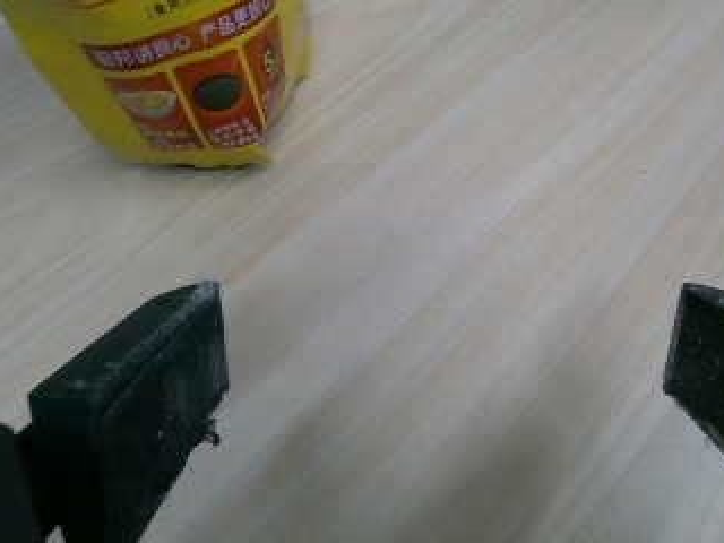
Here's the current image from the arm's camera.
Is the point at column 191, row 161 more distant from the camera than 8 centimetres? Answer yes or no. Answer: Yes
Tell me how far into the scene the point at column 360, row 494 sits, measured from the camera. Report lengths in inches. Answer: It's about 4.5 inches away.
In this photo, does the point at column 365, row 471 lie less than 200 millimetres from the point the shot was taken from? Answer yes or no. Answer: Yes
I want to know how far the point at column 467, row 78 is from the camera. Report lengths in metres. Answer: Maybe 0.183 metres.
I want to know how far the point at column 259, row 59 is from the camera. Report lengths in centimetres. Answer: Maybe 13.2 centimetres.
